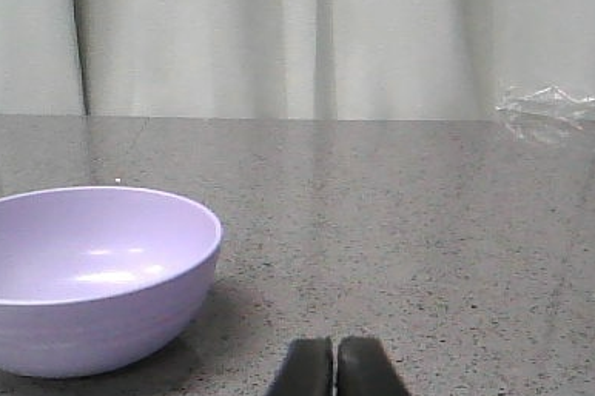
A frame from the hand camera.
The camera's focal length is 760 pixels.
* **the bowl distance to camera:** 40 centimeters
* **required lateral move for the bowl:** left
